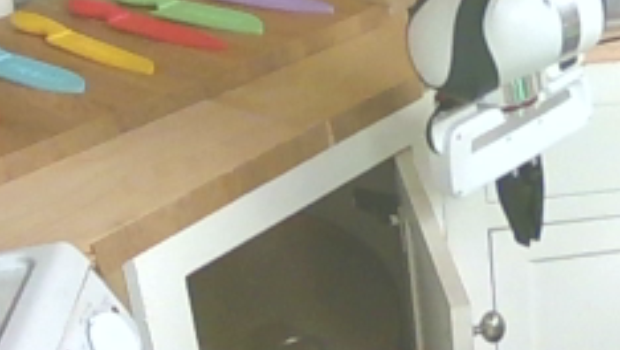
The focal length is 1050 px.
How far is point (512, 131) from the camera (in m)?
1.03
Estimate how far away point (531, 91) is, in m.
1.00
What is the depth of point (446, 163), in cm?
98.6
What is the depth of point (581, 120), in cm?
109.2
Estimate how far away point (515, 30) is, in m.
0.86
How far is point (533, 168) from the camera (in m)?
1.07
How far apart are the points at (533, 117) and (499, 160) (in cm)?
5.8
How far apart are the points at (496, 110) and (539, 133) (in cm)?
6.8
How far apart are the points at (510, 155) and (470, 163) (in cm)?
5.2
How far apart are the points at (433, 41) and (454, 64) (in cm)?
2.7
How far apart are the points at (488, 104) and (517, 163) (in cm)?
8.0
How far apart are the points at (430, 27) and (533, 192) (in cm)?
29.0
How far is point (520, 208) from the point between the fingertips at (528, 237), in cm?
4.9
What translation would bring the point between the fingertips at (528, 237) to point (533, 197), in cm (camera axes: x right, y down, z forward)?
0.4, -4.4, -2.3
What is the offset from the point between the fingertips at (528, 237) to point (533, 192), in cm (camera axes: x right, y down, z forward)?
0.4, -5.0, -2.4
